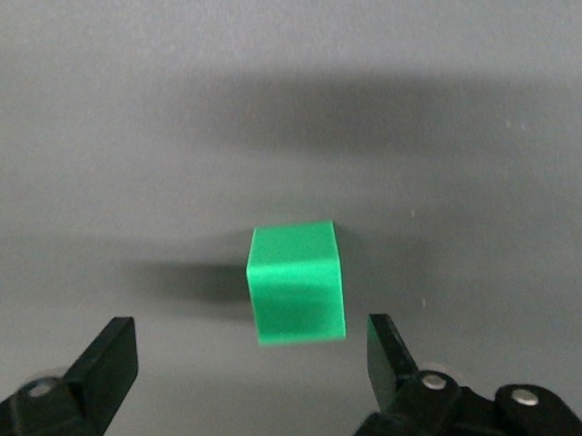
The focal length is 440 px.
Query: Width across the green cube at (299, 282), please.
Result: 3.5 cm
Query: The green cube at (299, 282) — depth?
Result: 16.4 cm
